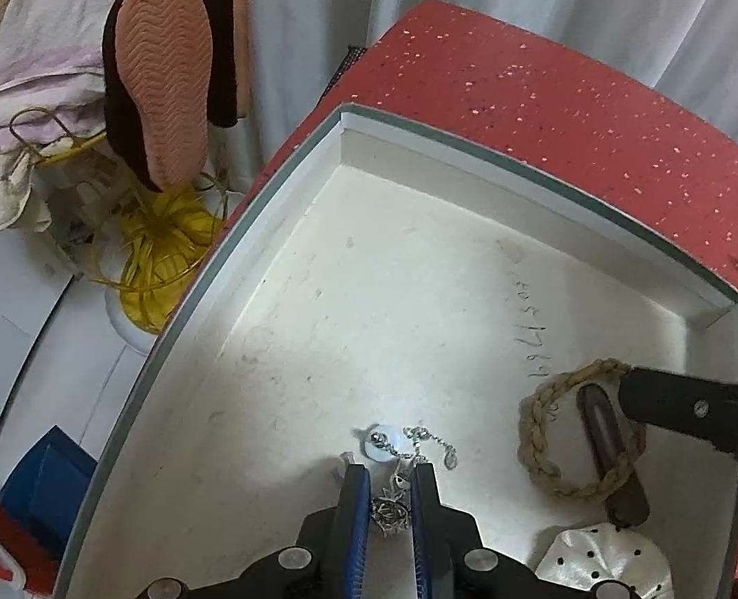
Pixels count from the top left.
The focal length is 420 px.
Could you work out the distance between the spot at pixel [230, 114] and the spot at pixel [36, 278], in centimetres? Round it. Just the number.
49

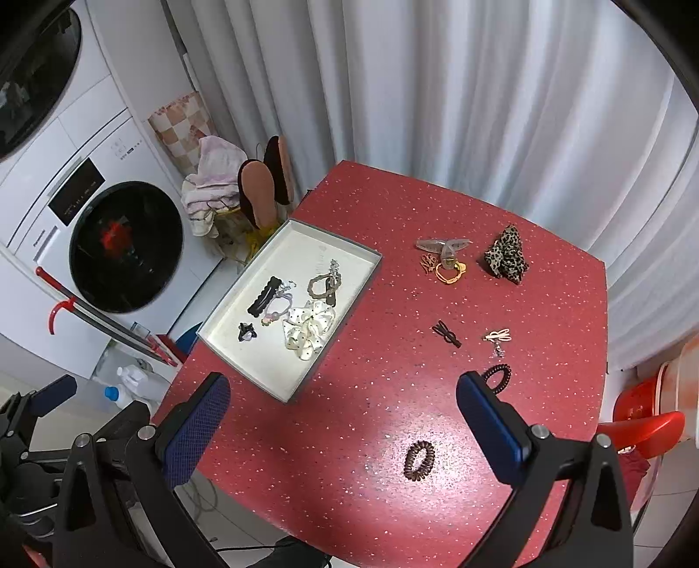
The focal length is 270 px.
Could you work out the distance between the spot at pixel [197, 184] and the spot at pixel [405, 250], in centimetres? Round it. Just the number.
63

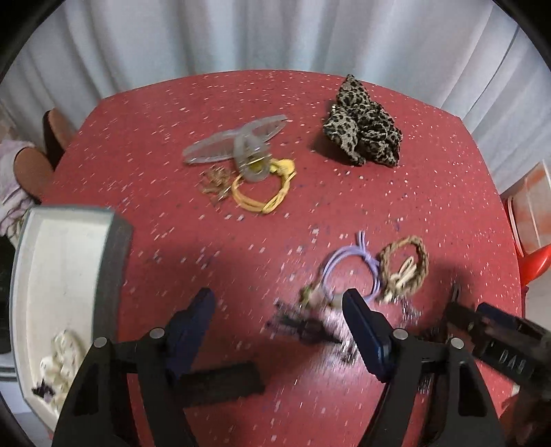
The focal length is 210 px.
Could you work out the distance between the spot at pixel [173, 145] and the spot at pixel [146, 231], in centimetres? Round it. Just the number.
10

